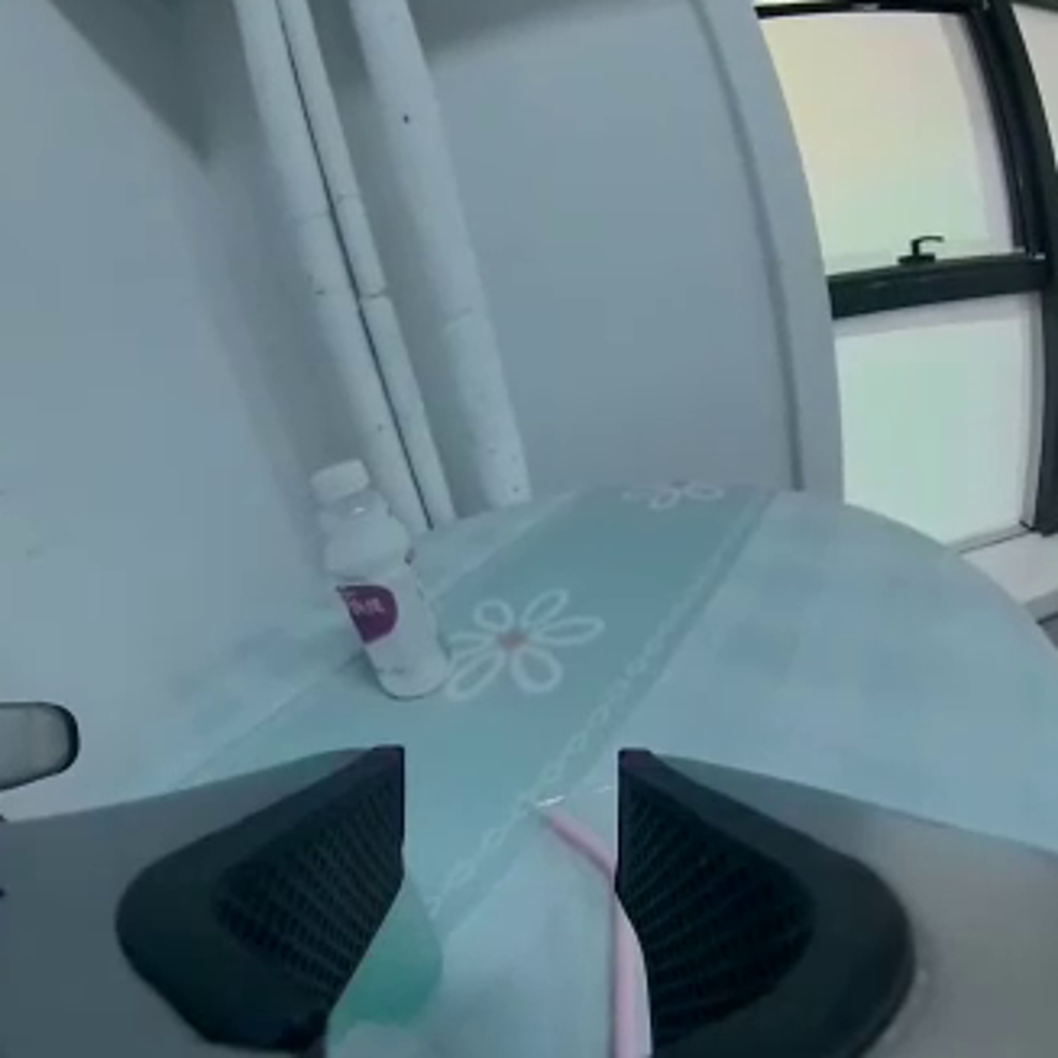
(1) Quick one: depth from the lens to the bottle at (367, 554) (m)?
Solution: 0.343 m
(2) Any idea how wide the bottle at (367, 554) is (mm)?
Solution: 62 mm
